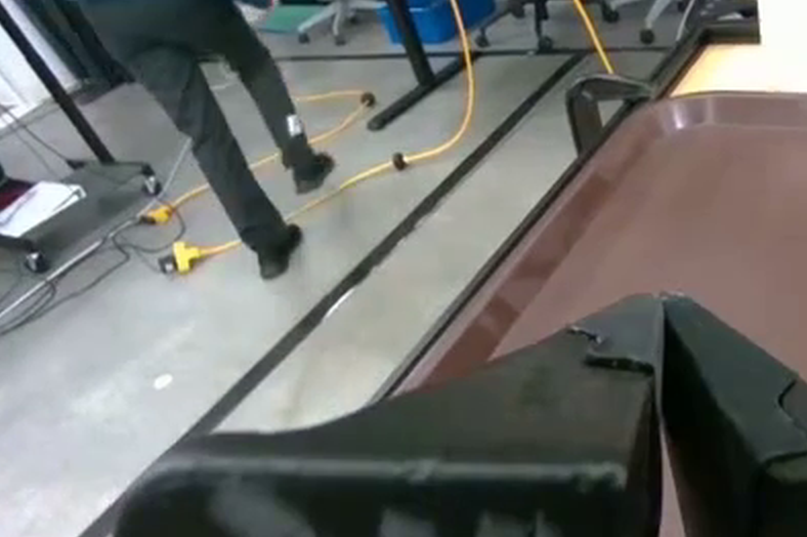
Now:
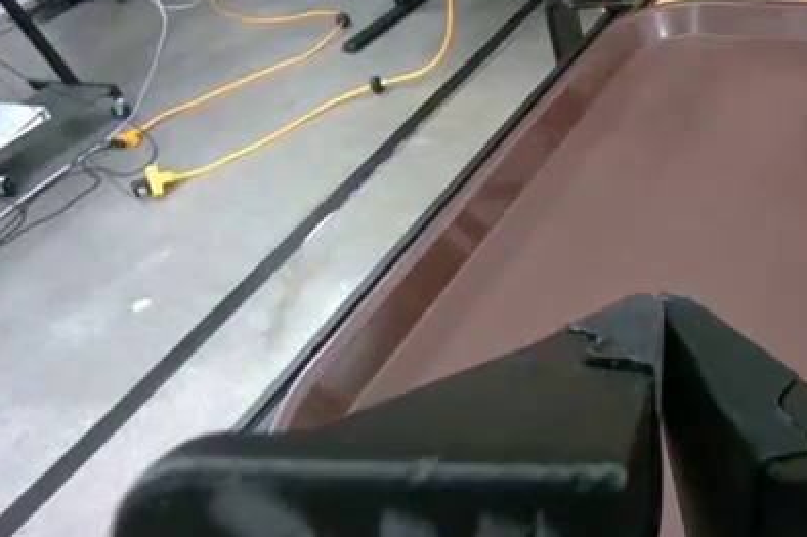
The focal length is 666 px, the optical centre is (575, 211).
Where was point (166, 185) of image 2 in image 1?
[192, 261]
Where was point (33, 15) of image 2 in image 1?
[76, 97]
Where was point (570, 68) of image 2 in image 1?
[593, 157]
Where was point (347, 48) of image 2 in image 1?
[371, 126]
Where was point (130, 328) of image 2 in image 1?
[150, 406]
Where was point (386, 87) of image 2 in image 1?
[408, 163]
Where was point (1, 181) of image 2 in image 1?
[34, 258]
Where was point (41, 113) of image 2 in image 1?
[77, 192]
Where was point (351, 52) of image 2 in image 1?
[374, 130]
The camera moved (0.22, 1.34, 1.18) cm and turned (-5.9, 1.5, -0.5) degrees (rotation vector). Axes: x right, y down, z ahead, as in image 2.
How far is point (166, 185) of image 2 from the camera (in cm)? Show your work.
Match in image 1: (192, 261)
Lens distortion: small
With the camera's turn undone = (192, 261) rotated by (5.9, -1.5, 0.5) degrees = (169, 189)
Disparity in y = 189 - 185 = 4 px, too small to triangulate
Depth by eye ≈ 214.9 cm
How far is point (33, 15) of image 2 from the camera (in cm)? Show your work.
Match in image 1: (76, 97)
Lens distortion: small
With the camera's turn undone = (76, 97) rotated by (5.9, -1.5, 0.5) degrees = (37, 17)
Disparity in x = 37 - 33 = 4 px, too small to triangulate
Depth by eye ≈ 368.7 cm
